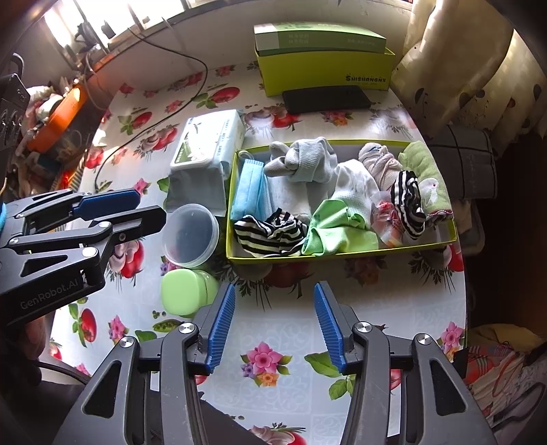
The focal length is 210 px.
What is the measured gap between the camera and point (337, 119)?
12.49 inches

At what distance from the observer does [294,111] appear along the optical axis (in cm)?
32.9

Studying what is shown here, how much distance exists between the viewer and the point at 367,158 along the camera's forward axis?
241 millimetres

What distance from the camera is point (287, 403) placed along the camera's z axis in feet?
0.616

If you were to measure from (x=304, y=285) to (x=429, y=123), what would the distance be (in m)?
0.477

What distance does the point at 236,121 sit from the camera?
27.4 centimetres

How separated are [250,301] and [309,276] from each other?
7.6 cm

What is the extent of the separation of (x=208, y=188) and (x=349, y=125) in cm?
25.4

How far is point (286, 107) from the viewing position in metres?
0.334

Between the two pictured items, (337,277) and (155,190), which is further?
(155,190)

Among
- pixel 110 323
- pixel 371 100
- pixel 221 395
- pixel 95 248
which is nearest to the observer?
pixel 95 248

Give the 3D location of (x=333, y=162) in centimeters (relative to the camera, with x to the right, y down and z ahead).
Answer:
(7.9, -9.1, 25.4)

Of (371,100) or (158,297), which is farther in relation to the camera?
(371,100)

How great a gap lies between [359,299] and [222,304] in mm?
178

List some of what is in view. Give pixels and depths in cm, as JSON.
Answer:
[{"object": "flowered tablecloth", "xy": [284, 339], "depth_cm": 21.8}, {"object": "shallow yellow-green tray", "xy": [345, 255], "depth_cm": 20.7}, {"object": "striped sock", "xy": [270, 233], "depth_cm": 22.8}, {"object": "lime green cloth", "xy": [337, 233], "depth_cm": 21.2}, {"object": "blue face mask", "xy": [251, 192], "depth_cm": 24.6}]

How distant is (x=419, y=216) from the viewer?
0.613ft

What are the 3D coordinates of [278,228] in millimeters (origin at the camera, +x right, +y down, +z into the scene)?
(5, -5, 224)

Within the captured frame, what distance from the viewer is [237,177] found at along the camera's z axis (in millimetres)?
272
